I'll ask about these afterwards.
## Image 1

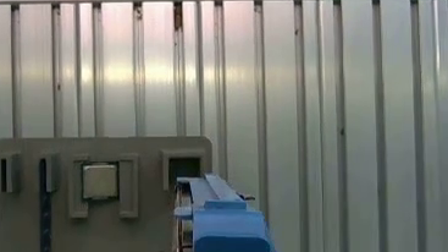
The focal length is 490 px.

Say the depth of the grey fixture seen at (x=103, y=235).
18.3 in

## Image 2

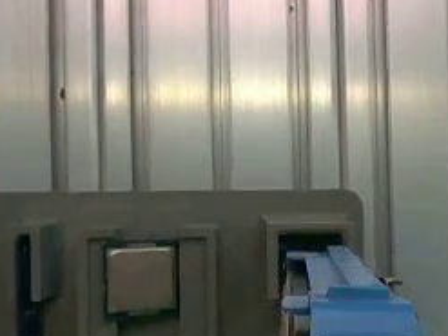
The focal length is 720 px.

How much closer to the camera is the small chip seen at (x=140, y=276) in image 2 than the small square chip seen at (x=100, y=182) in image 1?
4.6 in

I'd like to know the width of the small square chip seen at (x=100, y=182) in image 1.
1.3 in

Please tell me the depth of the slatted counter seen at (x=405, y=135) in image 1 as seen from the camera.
19.2 in

